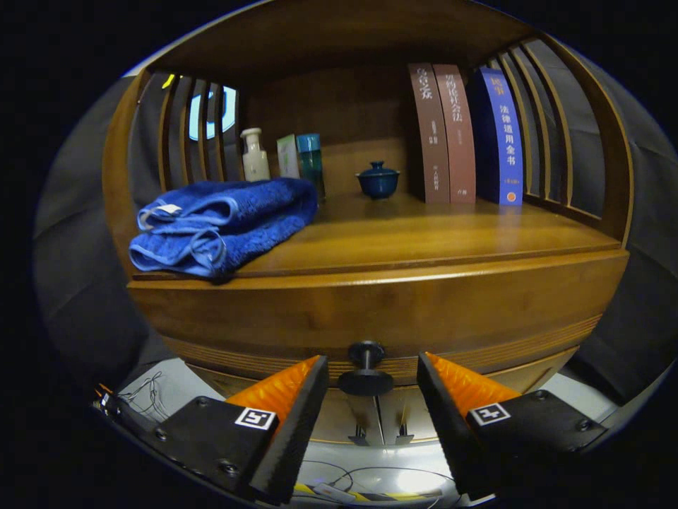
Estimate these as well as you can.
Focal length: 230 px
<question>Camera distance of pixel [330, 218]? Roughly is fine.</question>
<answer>around 0.27 m</answer>
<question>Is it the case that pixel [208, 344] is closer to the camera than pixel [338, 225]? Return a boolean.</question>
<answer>true</answer>
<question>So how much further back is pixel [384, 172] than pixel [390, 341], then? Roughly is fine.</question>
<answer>around 0.18 m</answer>
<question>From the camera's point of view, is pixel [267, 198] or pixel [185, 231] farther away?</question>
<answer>pixel [267, 198]</answer>
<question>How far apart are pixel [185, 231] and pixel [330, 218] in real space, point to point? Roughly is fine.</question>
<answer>around 0.17 m</answer>
